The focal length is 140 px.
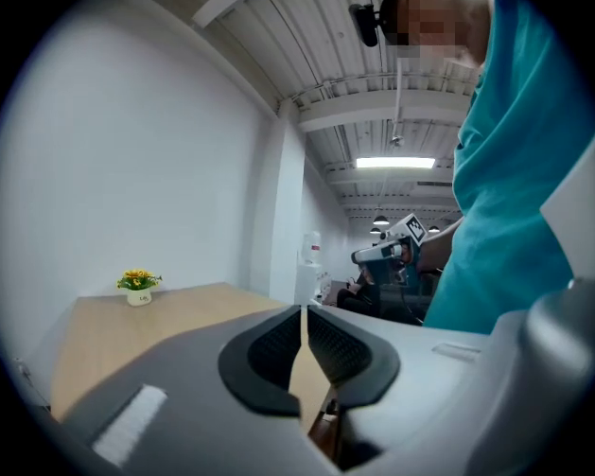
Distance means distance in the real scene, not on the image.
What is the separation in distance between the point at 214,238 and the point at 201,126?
840mm

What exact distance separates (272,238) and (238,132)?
102.8cm

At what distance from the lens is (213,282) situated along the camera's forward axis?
0.99 m

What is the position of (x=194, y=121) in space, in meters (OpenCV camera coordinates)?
(-0.716, -0.801, 0.698)

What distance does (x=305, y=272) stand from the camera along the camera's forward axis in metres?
1.91

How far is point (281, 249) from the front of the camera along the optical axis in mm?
1415

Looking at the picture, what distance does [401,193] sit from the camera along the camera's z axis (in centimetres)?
392.0

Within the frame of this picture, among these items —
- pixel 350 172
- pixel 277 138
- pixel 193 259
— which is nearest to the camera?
pixel 193 259

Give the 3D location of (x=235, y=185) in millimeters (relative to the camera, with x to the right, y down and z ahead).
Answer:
(-532, -443, 1127)

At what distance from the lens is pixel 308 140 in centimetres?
225.8

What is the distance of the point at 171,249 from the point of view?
716 millimetres

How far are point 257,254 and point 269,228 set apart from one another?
27.0cm

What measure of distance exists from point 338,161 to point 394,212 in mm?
3136

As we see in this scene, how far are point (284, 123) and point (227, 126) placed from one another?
710 mm

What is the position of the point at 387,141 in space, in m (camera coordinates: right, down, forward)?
(1.560, -1.697, 1.960)

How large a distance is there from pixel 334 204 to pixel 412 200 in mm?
2671

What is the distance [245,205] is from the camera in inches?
49.37

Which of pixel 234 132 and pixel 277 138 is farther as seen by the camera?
pixel 277 138

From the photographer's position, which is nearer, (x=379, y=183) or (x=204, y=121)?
(x=204, y=121)

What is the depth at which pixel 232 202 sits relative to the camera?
44.23 inches

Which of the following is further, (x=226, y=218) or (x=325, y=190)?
(x=325, y=190)

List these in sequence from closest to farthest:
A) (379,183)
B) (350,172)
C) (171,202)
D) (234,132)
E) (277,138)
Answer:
(171,202) < (234,132) < (277,138) < (350,172) < (379,183)

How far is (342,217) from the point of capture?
15.821ft
